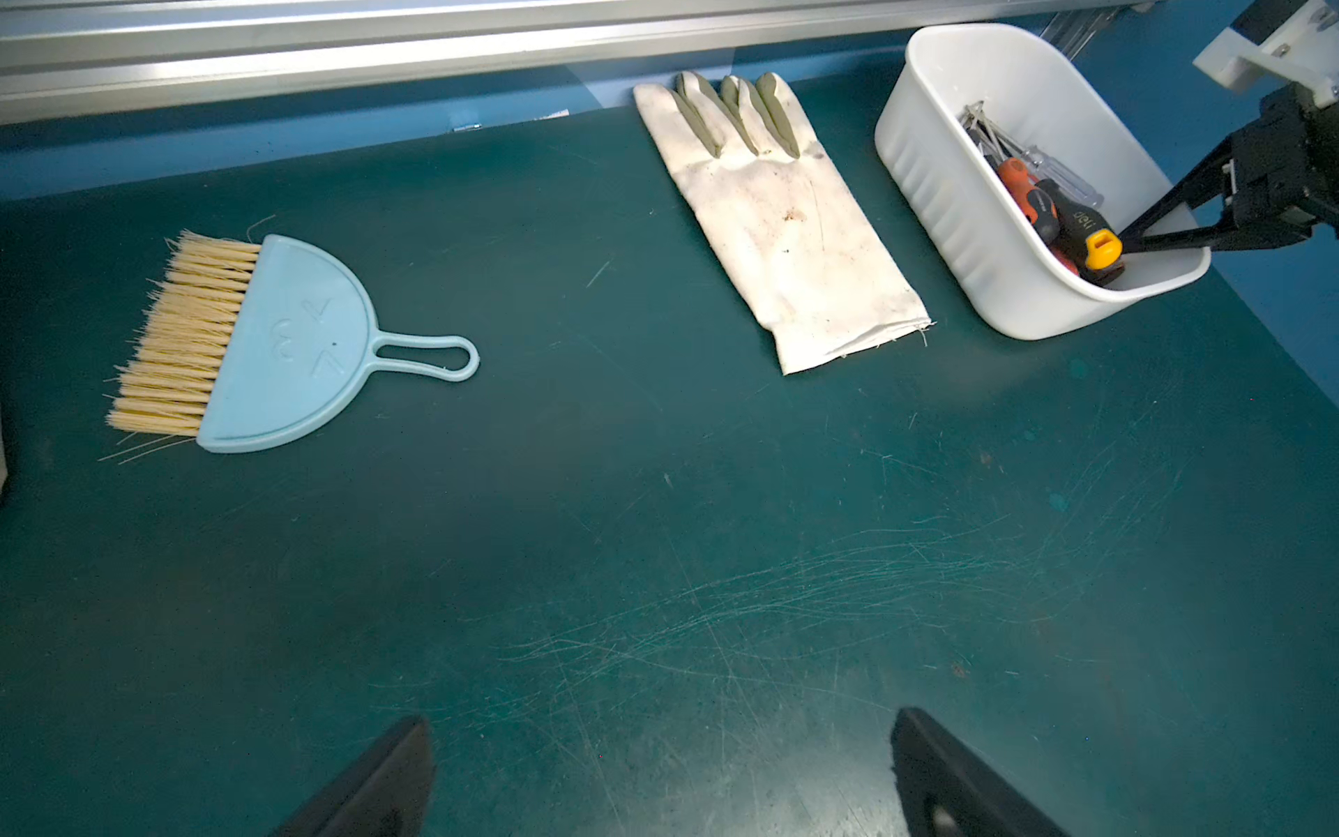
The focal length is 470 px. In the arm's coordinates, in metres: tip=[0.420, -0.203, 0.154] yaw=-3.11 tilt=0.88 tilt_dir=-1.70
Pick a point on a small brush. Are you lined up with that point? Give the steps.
Small brush: at (276, 342)
Spot straight below the gripper: (608, 669)
Error right in the picture ≈ -0.174 m
Error up in the picture ≈ 0.145 m
Picture right, in the arm's axes = (cos(yaw), sin(yaw)) = (cos(-3.11), sin(-3.11)) = (-1.000, -0.032)
Picture up, in the arm's axes = (-sin(yaw), cos(yaw)) = (0.032, -1.000)
Move = error right × picture right + error up × picture up = -0.174 × (-1.000, -0.032) + 0.145 × (0.032, -1.000) = (0.179, -0.139) m
Goal = tip + move = (0.420, -0.203) + (0.179, -0.139) = (0.599, -0.342) m
Distance to move = √(0.179² + (-0.139)²) = 0.227 m
Lined up (within 0.02 m)? 0.227 ≥ 0.02, so no
